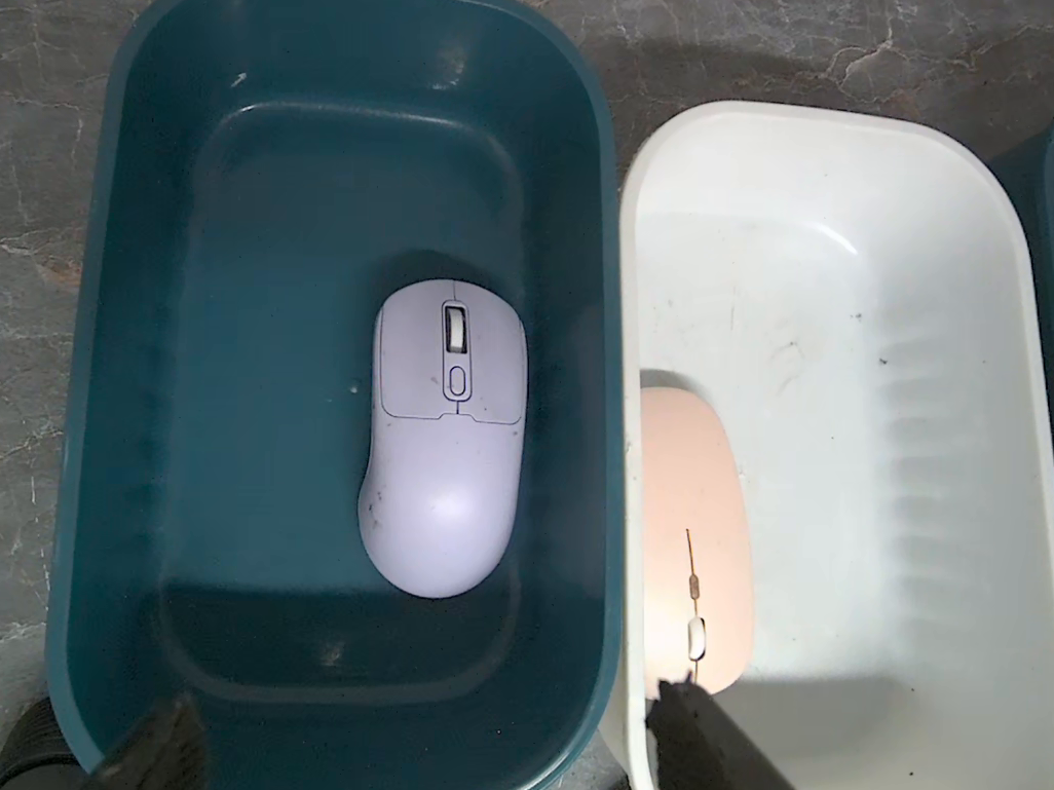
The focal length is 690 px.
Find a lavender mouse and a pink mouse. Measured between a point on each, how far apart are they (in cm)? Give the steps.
Lavender mouse: at (446, 445), depth ≈ 23.8 cm
Pink mouse: at (692, 509), depth ≈ 26.0 cm
Difference across the image ≈ 9.7 cm
Depth difference = 26.0 - 23.8 = 2.2 cm
Straight-line distance = √(difference across the image² + depth difference²) = √(9.7² + 2.2²) = 9.9 cm
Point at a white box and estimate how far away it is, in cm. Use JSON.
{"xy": [1039, 401], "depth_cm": 24.5}
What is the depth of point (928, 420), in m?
0.284
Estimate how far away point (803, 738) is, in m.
0.278
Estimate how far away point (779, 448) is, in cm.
29.6
